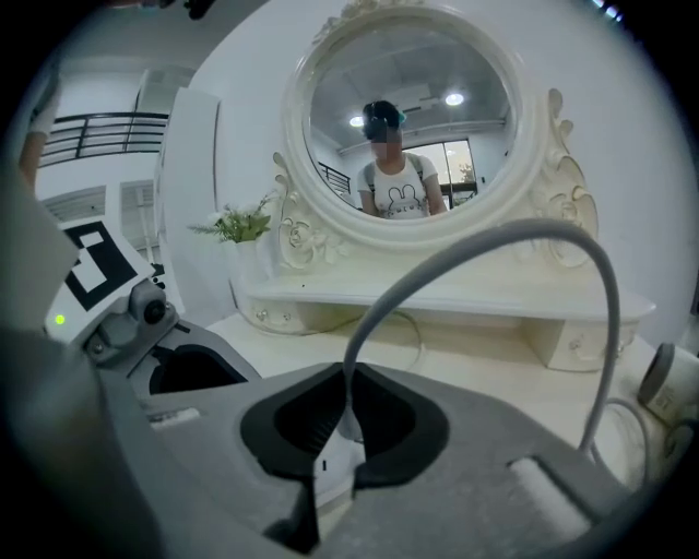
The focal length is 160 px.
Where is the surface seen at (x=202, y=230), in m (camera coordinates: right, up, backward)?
(-0.351, 0.115, -0.303)

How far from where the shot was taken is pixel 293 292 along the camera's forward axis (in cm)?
26.7

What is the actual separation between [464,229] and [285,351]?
34.8 centimetres

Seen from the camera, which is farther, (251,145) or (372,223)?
(251,145)

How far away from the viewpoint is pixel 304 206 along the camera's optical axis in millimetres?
344

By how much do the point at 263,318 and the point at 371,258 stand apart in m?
0.251

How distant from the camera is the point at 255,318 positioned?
0.322 m

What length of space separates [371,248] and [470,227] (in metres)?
0.168

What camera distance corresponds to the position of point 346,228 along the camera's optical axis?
12.11 inches

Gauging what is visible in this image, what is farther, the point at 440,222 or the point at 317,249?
the point at 317,249

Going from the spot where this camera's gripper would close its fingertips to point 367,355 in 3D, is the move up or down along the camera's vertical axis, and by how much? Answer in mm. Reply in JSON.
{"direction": "down", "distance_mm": 59}

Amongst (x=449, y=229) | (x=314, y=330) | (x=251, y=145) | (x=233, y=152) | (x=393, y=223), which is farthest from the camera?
(x=233, y=152)

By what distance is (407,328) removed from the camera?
27.7cm

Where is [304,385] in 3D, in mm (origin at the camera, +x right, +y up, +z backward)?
(-23, -51, -69)

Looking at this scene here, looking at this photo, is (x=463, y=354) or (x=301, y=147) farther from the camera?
(x=301, y=147)

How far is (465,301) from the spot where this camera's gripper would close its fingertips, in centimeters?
14.1

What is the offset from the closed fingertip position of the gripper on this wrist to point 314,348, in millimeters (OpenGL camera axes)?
(-56, -63, -155)

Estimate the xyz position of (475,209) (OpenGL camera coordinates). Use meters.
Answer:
(0.183, 0.104, -0.199)

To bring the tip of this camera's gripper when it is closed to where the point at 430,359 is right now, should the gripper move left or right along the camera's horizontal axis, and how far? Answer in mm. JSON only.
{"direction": "right", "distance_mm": 117}

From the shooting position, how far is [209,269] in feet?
2.053

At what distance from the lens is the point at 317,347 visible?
0.264m

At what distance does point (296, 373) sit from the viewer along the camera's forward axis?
0.275ft

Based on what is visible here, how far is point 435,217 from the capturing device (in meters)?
0.235

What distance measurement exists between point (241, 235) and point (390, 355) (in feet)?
1.452

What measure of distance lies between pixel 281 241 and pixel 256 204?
13.6 centimetres

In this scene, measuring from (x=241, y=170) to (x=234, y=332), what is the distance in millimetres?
547

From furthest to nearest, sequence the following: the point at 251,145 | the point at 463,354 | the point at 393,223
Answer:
the point at 251,145 > the point at 393,223 > the point at 463,354
